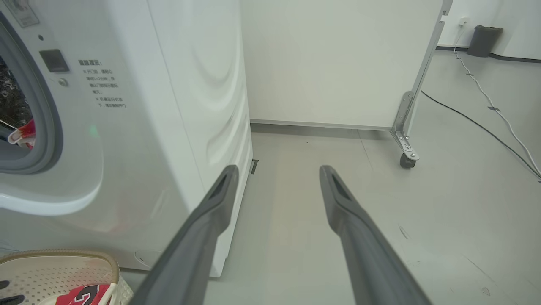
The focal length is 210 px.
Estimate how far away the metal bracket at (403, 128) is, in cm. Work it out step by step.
True size: about 20.8 cm
Edge pixels: (401, 100), (405, 156)
Size in pixels = sqrt((405 - 401)^2 + (156 - 100)^2) = 56 px
Depth = focal length * true size / size in pixels = 210 * 20.8 / 56 = 78.0 cm
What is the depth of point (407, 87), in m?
0.715
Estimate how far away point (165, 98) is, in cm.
21.6
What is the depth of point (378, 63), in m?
0.680
